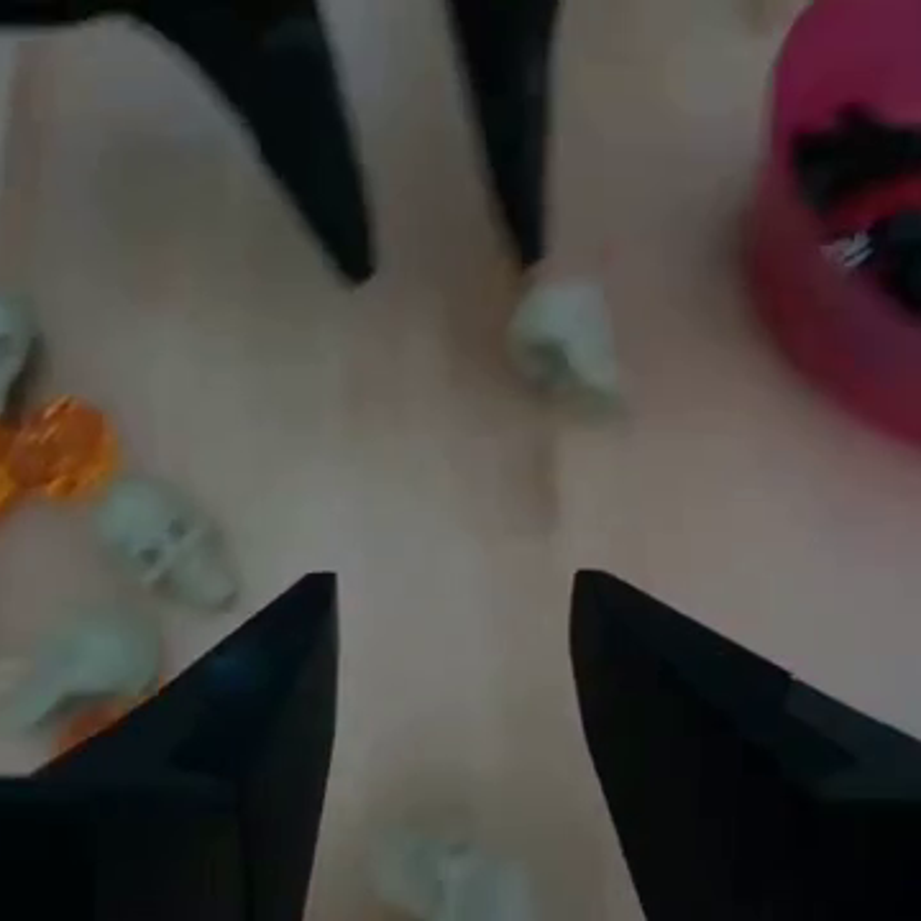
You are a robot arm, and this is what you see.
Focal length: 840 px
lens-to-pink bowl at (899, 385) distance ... 163 mm.
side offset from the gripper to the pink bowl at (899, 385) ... Right 93 mm.
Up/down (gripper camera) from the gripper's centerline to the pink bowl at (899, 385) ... Up.
